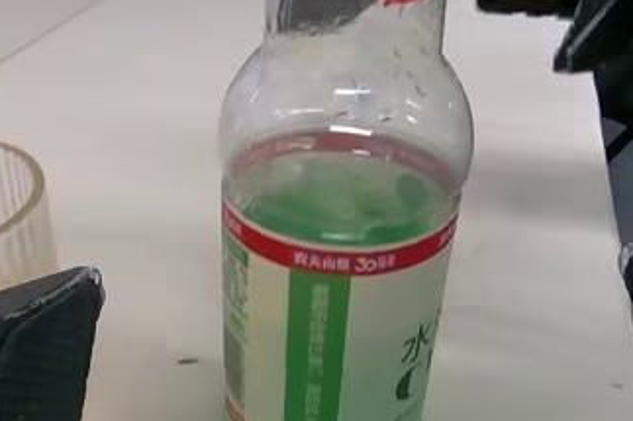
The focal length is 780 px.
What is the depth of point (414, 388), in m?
0.213
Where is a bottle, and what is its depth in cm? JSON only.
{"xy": [345, 132], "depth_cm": 17.4}
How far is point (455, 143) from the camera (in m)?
0.182
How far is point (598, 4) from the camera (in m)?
0.186
